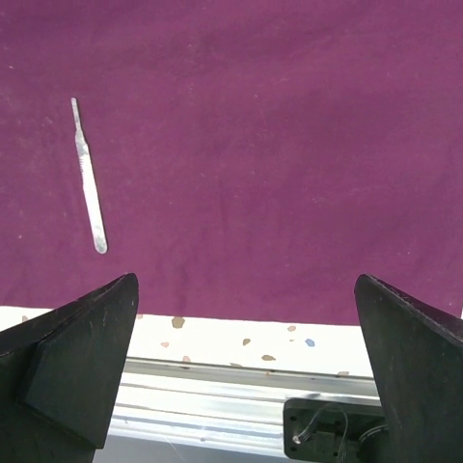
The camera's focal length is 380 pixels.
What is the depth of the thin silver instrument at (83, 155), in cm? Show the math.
True size ≈ 12.5 cm
Edges: (72, 98), (102, 253)
Size in the image = √((102 - 72)² + (253 - 98)²) = 158 px
Distance = focal length × true size / size in the image = 380 × 12.5 / 158 = 30.1 cm
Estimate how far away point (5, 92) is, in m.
0.282
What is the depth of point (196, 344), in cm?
34.9
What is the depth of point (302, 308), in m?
0.310
